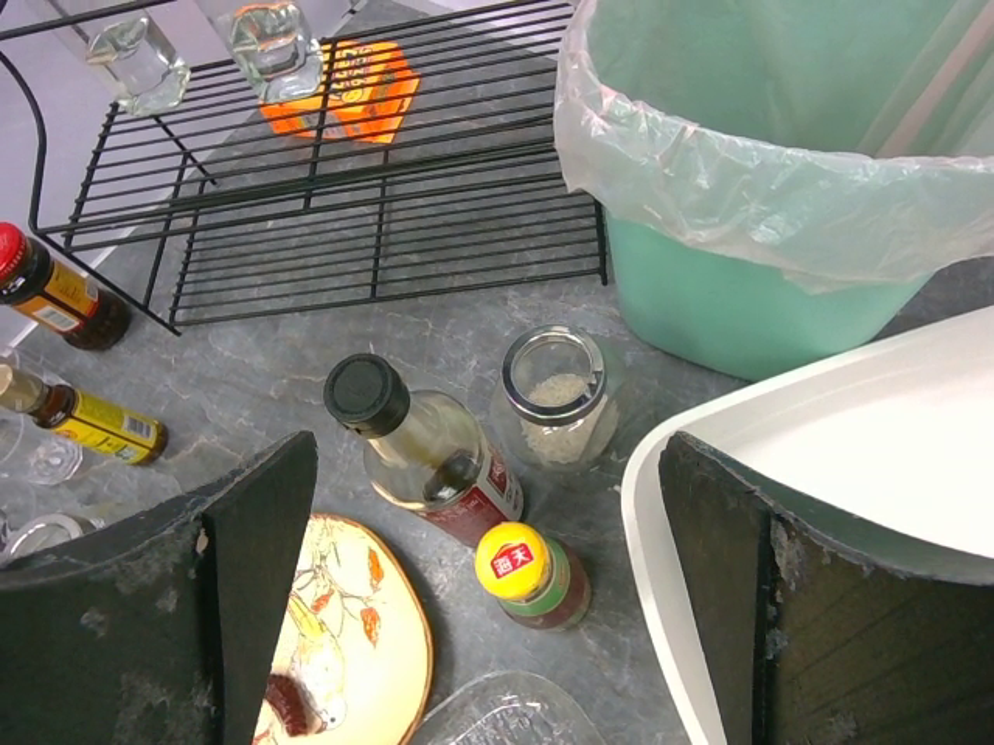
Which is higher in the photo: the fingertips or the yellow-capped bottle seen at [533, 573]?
the fingertips
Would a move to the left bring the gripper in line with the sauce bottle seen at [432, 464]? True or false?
true
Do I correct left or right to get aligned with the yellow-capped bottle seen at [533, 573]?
right
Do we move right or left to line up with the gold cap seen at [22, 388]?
left
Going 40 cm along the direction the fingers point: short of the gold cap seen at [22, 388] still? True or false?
false
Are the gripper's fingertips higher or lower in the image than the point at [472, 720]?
higher
